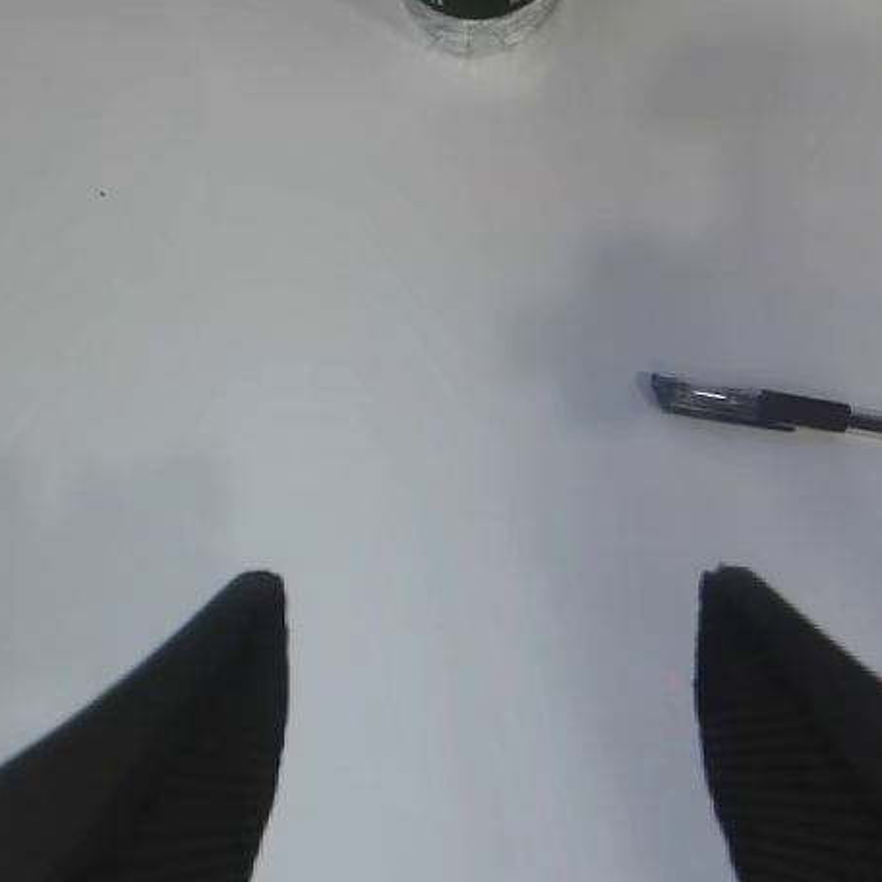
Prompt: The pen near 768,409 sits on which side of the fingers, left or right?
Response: I'd say right.

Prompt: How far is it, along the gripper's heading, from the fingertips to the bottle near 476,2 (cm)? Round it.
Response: 26cm in the pointing direction.

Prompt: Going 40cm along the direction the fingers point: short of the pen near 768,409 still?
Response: no

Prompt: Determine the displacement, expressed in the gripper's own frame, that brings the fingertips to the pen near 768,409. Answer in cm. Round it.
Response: The gripper should go 10cm to the right, 5cm down and 20cm forward.

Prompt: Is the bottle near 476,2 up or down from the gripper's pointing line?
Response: You'd move up.

